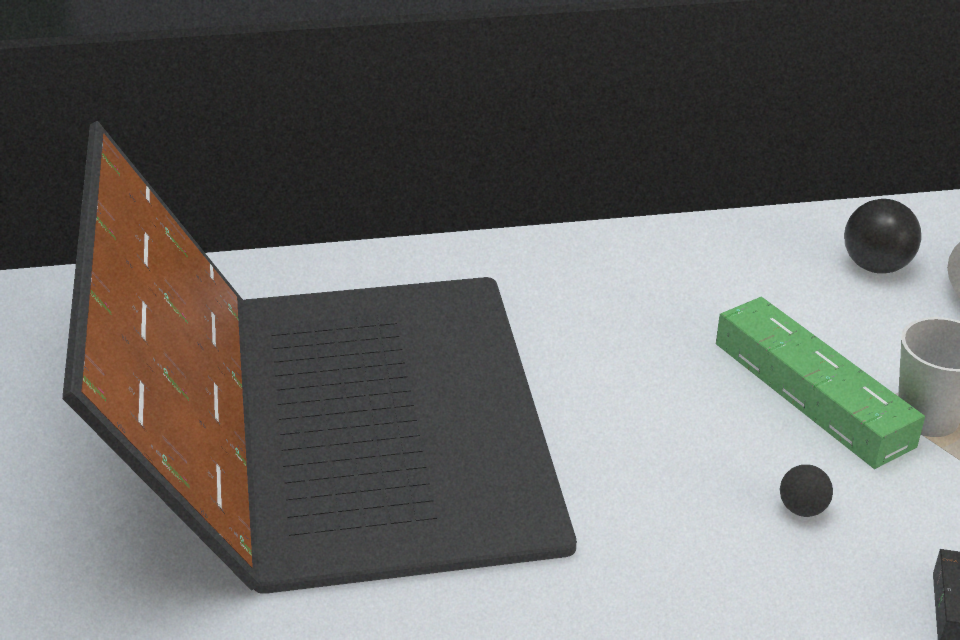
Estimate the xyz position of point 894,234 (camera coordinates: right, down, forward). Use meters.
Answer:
(0.381, -0.079, 1.305)

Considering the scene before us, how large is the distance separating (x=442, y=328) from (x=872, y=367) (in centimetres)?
37.8

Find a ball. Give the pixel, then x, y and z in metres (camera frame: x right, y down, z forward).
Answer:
(806,490), at (0.245, 0.128, 1.065)

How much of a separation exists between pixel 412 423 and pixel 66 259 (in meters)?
0.624

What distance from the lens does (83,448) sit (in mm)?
1147

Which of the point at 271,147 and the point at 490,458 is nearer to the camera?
the point at 490,458

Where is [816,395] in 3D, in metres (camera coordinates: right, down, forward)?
(0.276, 0.062, 1.164)

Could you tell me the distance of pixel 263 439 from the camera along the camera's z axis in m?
1.139

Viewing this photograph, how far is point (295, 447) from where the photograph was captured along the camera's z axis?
1130 mm

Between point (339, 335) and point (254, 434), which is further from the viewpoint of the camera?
point (339, 335)

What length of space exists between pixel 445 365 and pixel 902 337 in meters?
0.378

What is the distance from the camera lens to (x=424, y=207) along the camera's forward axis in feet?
5.364

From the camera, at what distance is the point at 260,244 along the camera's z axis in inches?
64.12

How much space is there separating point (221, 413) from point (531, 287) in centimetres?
35.2

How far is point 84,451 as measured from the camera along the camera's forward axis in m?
1.144

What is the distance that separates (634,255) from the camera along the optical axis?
1.374m

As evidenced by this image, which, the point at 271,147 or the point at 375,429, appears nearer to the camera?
the point at 375,429

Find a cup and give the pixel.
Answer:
(930, 380)

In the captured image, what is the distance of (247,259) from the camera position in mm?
1364
